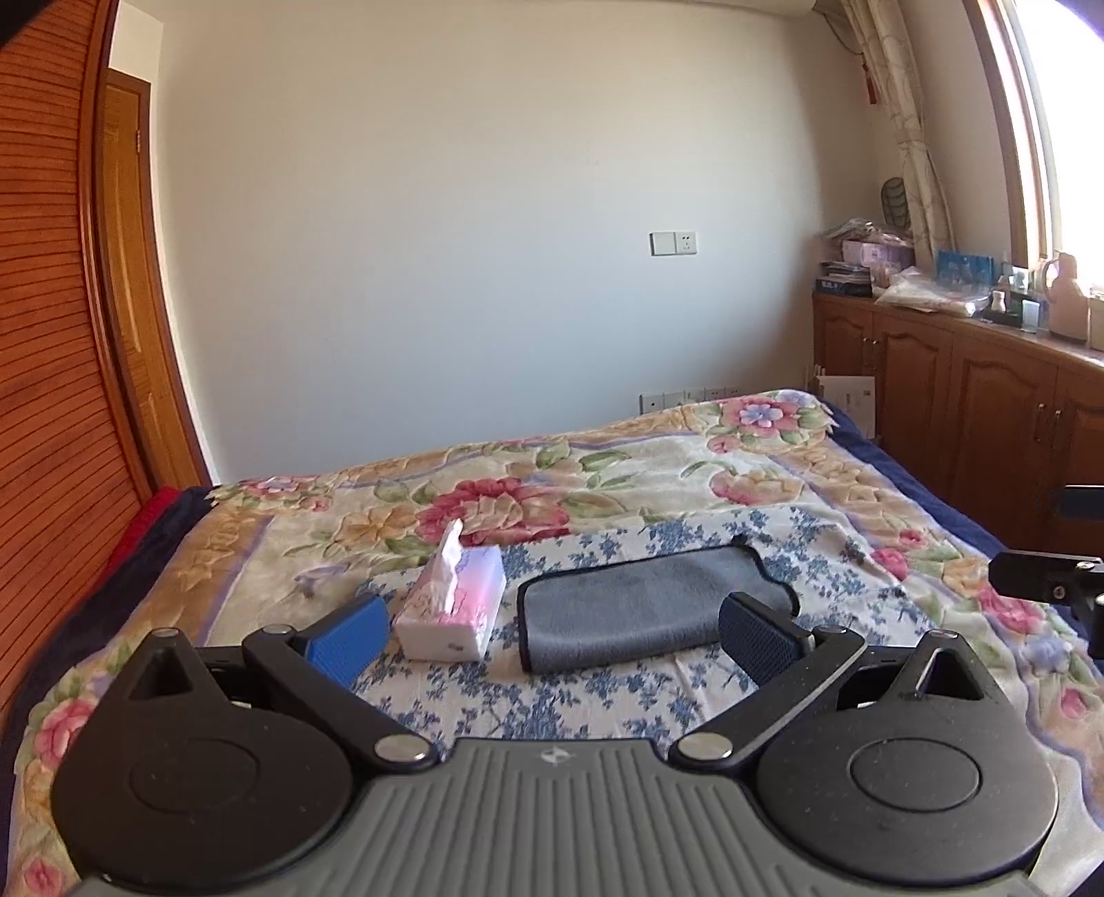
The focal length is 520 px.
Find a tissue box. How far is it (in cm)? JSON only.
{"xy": [452, 603], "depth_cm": 52.3}
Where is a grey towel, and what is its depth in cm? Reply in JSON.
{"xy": [646, 608], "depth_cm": 55.7}
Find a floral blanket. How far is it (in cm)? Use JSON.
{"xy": [622, 468], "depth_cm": 98.7}
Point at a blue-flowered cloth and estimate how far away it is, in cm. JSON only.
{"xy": [573, 697], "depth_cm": 45.4}
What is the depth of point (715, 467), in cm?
93.4
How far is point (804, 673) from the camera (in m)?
0.078
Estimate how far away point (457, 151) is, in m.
1.475
